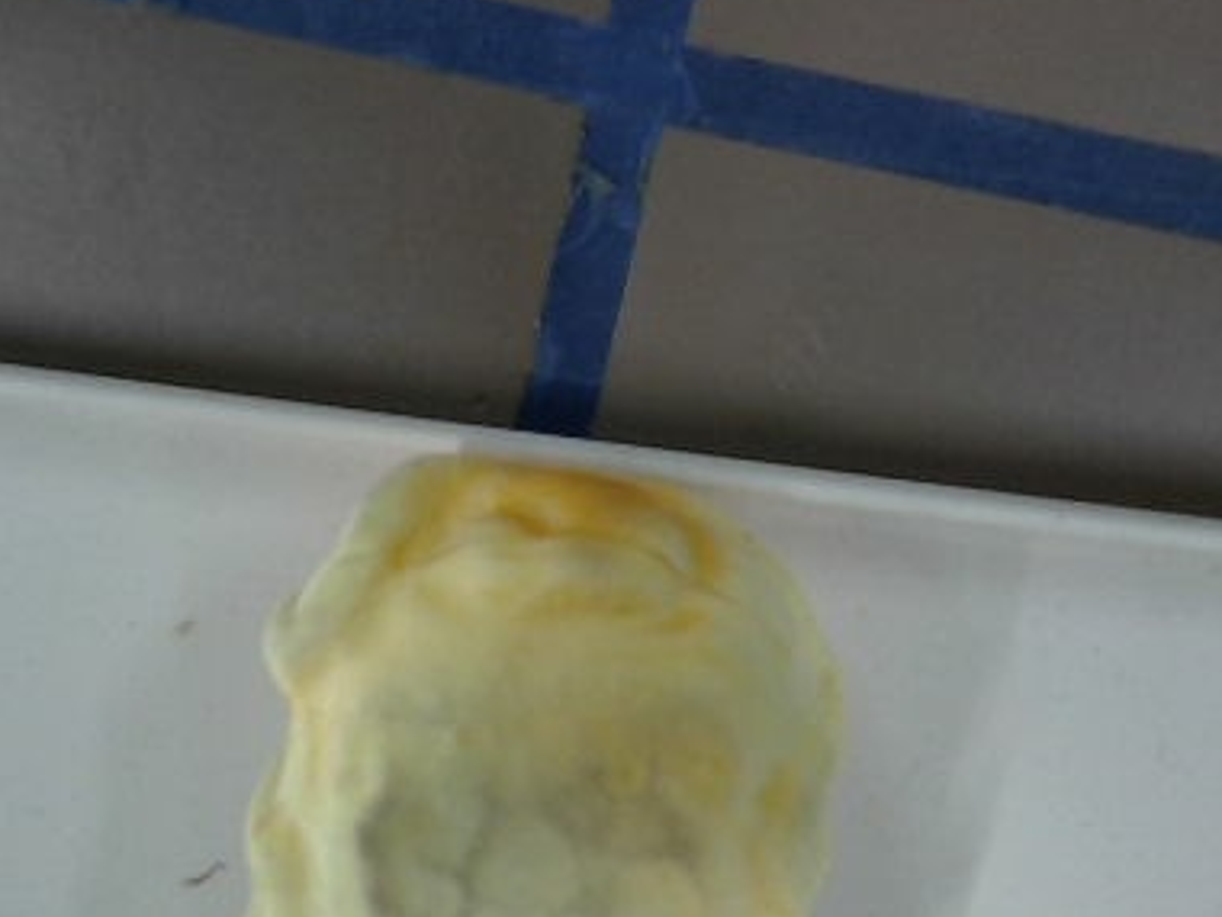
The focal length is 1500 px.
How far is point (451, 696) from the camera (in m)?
0.165
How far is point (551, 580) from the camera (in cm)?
16.5
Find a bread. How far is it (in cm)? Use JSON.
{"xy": [538, 812], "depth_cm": 16.5}
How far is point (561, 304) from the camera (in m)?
0.195
